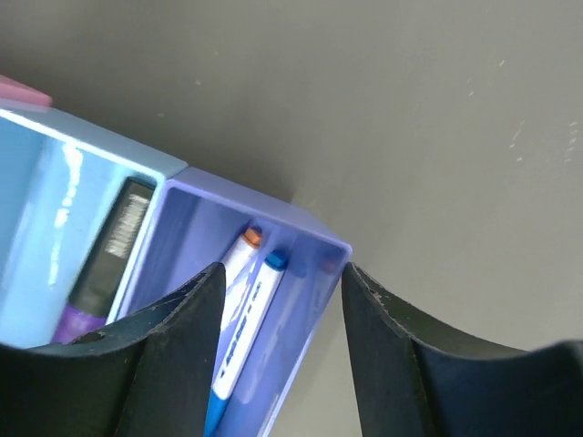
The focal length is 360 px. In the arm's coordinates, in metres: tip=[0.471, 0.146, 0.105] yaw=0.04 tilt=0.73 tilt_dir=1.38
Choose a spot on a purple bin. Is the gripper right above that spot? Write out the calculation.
Purple bin: pixel (192, 238)
Spot straight below the gripper: (259, 235)
Error right in the picture: about -0.040 m
Error up in the picture: about -0.001 m
Picture right, in the arm's axes = (cos(yaw), sin(yaw)) = (cos(0.04), sin(0.04)) = (0.999, 0.040)
Picture up, in the arm's axes = (-sin(yaw), cos(yaw)) = (-0.040, 0.999)
Move = error right * picture right + error up * picture up = -0.040 * (0.999, 0.040) + (-0.001) * (-0.040, 0.999) = (-0.040, -0.003) m
Target = tip + move = (0.471, 0.146) + (-0.040, -0.003) = (0.431, 0.143) m
Length of the move = sqrt((-0.040)^2 + (-0.003)^2) = 0.040 m
Lined up (within 0.02 m)? 0.040 >= 0.02, so no
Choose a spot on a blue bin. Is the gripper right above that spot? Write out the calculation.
Blue bin: pixel (73, 181)
Spot straight below the gripper: (259, 235)
Error right in the picture: about -0.104 m
Error up in the picture: about 0.033 m
Picture right, in the arm's axes = (cos(yaw), sin(yaw)) = (cos(0.04), sin(0.04)) = (0.999, 0.040)
Picture up, in the arm's axes = (-sin(yaw), cos(yaw)) = (-0.040, 0.999)
Move = error right * picture right + error up * picture up = -0.104 * (0.999, 0.040) + 0.033 * (-0.040, 0.999) = (-0.105, 0.029) m
Target = tip + move = (0.471, 0.146) + (-0.105, 0.029) = (0.366, 0.175) m
Length of the move = sqrt((-0.105)^2 + 0.029^2) = 0.109 m
Lined up (within 0.02 m)? 0.109 >= 0.02, so no
